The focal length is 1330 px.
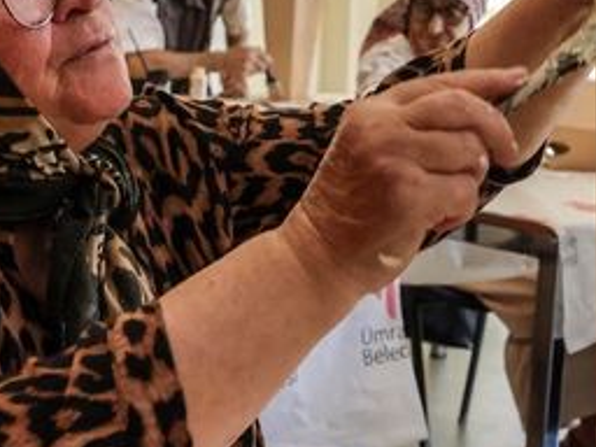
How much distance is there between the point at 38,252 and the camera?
0.93m

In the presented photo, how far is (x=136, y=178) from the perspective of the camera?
1078 millimetres

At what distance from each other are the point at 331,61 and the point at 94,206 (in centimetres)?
695

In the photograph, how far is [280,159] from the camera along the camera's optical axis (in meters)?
1.13

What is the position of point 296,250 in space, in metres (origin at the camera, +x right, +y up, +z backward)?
(0.00, -0.01, -0.67)

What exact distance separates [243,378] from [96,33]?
0.34m

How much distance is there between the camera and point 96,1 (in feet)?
2.96

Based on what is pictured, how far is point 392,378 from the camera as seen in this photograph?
2174mm

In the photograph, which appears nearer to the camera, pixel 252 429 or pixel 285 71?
pixel 252 429

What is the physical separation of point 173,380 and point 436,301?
2369 millimetres

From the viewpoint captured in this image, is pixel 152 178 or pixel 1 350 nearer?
pixel 1 350

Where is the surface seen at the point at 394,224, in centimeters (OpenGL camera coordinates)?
(5, 0, -66)

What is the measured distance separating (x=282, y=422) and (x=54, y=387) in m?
1.41

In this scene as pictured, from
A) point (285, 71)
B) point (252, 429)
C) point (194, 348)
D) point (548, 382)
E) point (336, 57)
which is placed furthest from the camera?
point (336, 57)

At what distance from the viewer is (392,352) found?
7.14ft

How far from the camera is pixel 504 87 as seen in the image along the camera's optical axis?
673mm

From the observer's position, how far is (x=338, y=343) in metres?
2.11

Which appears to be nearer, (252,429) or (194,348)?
(194,348)

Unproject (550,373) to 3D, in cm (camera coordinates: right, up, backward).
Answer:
(46, -27, -247)

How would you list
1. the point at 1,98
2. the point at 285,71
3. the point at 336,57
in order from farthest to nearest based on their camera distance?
1. the point at 336,57
2. the point at 285,71
3. the point at 1,98

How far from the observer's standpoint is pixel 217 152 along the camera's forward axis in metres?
1.13

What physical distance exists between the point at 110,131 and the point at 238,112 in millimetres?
124

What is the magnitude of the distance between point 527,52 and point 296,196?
0.75 feet
